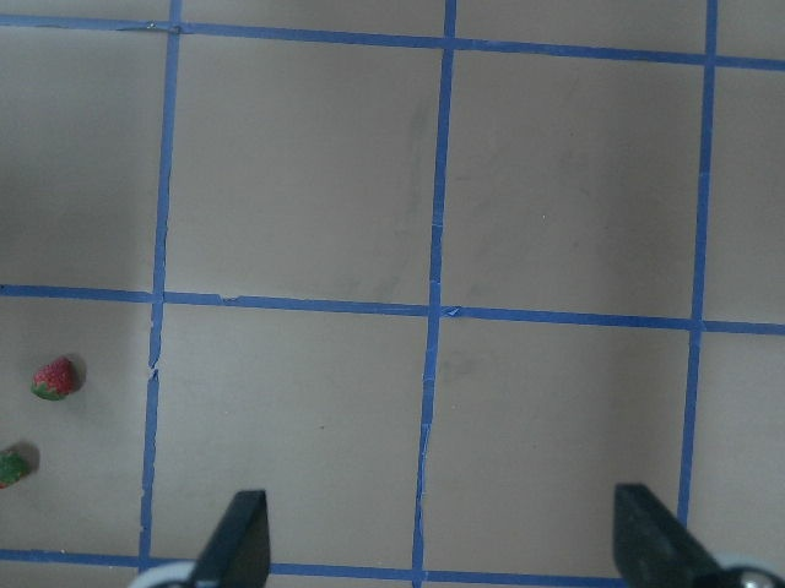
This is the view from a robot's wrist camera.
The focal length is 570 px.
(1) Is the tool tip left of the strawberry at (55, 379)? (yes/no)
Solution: No
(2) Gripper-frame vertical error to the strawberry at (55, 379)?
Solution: Down: 4.5 cm
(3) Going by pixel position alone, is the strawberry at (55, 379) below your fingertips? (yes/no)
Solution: No
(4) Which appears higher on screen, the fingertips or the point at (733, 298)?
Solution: The point at (733, 298)
